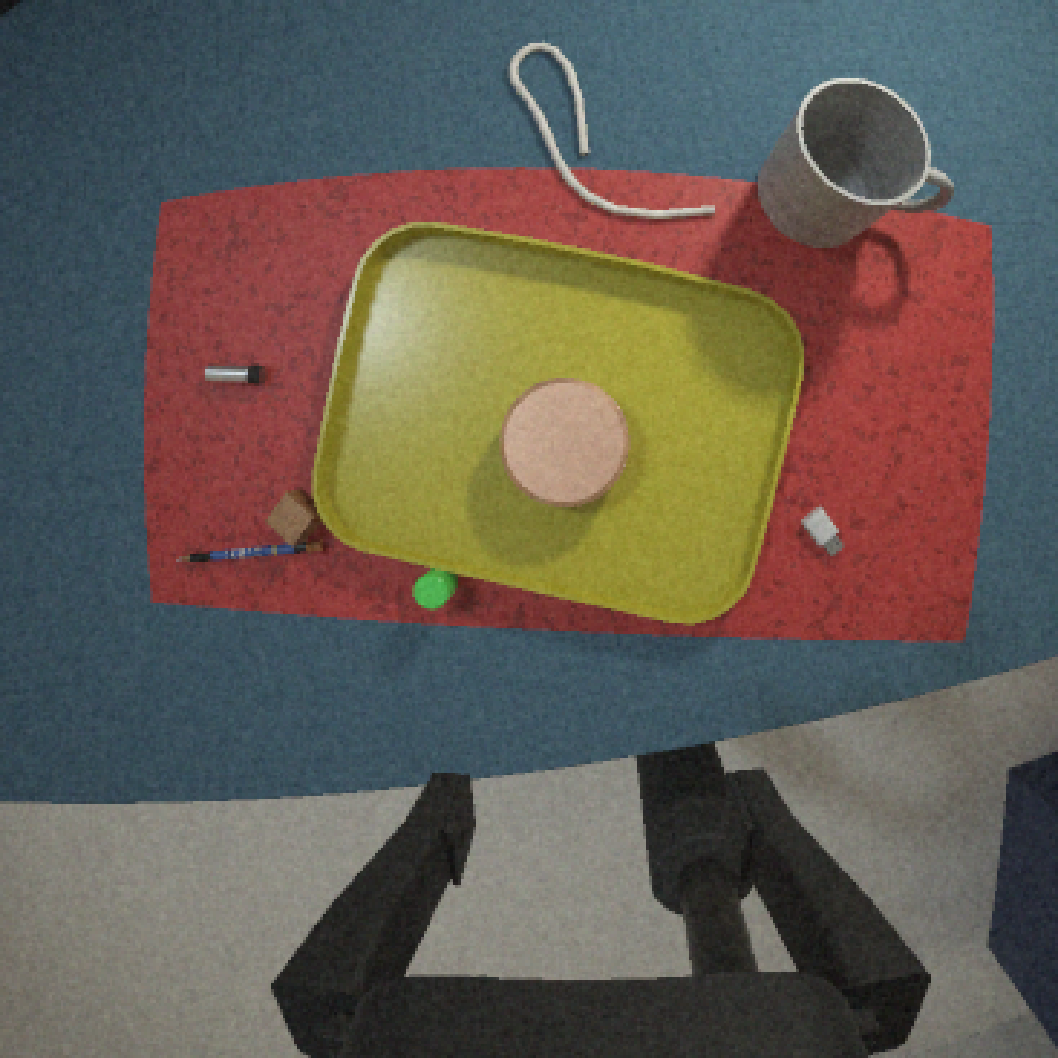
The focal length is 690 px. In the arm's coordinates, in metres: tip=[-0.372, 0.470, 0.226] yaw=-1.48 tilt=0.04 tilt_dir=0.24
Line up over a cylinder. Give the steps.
Cylinder: at (436, 589)
Where the gripper would land: (598, 567)
Gap right in the picture ≈ -0.109 m
Gap up in the picture ≈ -0.006 m
Picture right, in the arm's axes = (cos(yaw), sin(yaw)) = (cos(-1.48), sin(-1.48)) = (0.091, -0.996)
Picture up, in the arm's axes = (-sin(yaw), cos(yaw)) = (0.996, 0.091)
Move = gap right * picture right + gap up * picture up = -0.109 * (0.091, -0.996) + (-0.006) * (0.996, 0.091) = (-0.016, 0.108) m
Goal = tip + move = (-0.372, 0.470) + (-0.016, 0.108) = (-0.388, 0.578) m
Distance to move = sqrt((-0.016)^2 + 0.108^2) = 0.109 m
Lined up before the move (within 0.02 m)? 0.109 >= 0.02, so no
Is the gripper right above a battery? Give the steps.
Battery: at (234, 373)
Where the gripper would land: (598, 567)
Gap right in the picture ≈ -0.269 m
Gap up in the picture ≈ 0.151 m
Picture right, in the arm's axes = (cos(yaw), sin(yaw)) = (cos(-1.48), sin(-1.48)) = (0.091, -0.996)
Picture up, in the arm's axes = (-sin(yaw), cos(yaw)) = (0.996, 0.091)
Move = gap right * picture right + gap up * picture up = -0.269 * (0.091, -0.996) + 0.151 * (0.996, 0.091) = (0.126, 0.282) m
Goal = tip + move = (-0.372, 0.470) + (0.126, 0.282) = (-0.246, 0.752) m
Distance to move = sqrt(0.126^2 + 0.282^2) = 0.309 m
Lined up (within 0.02 m)? 0.309 >= 0.02, so no
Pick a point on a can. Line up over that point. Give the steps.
Can: at (563, 442)
Where the gripper would land: (598, 567)
Gap right in the picture ≈ -0.022 m
Gap up in the picture ≈ 0.089 m
Picture right, in the arm's axes = (cos(yaw), sin(yaw)) = (cos(-1.48), sin(-1.48)) = (0.091, -0.996)
Picture up, in the arm's axes = (-sin(yaw), cos(yaw)) = (0.996, 0.091)
Move = gap right * picture right + gap up * picture up = -0.022 * (0.091, -0.996) + 0.089 * (0.996, 0.091) = (0.087, 0.030) m
Goal = tip + move = (-0.372, 0.470) + (0.087, 0.030) = (-0.285, 0.500) m
Distance to move = sqrt(0.087^2 + 0.030^2) = 0.092 m
Lined up before the move (within 0.02 m)? 0.092 >= 0.02, so no
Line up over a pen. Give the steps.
Pen: at (255, 552)
Where the gripper would land: (598, 567)
Gap right in the picture ≈ -0.263 m
Gap up in the picture ≈ 0.015 m
Picture right, in the arm's axes = (cos(yaw), sin(yaw)) = (cos(-1.48), sin(-1.48)) = (0.091, -0.996)
Picture up, in the arm's axes = (-sin(yaw), cos(yaw)) = (0.996, 0.091)
Move = gap right * picture right + gap up * picture up = -0.263 * (0.091, -0.996) + 0.015 * (0.996, 0.091) = (-0.009, 0.263) m
Goal = tip + move = (-0.372, 0.470) + (-0.009, 0.263) = (-0.381, 0.733) m
Distance to move = sqrt((-0.009)^2 + 0.263^2) = 0.263 m
Lined up before the move (within 0.02 m)? 0.263 >= 0.02, so no
